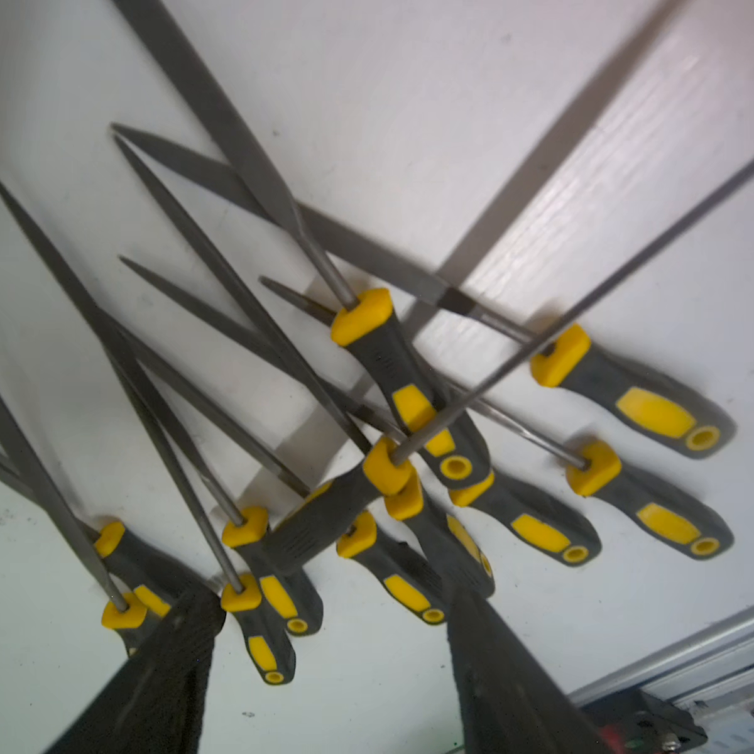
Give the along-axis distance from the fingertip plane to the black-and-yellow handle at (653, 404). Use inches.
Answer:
That'd be 1.4 in.
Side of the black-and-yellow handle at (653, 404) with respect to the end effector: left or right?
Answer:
Right!
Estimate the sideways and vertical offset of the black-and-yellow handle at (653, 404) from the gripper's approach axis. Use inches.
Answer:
It's 3.4 in right and 1.2 in up.
